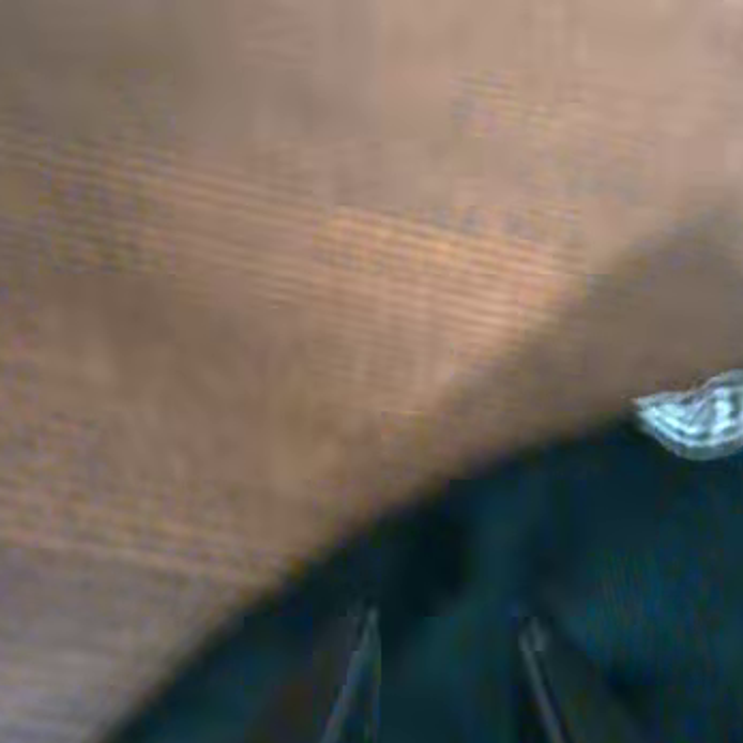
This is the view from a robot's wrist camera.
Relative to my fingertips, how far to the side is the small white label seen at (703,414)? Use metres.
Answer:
right 0.045 metres
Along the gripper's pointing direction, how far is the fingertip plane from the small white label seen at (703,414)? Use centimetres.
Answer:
3.8 centimetres
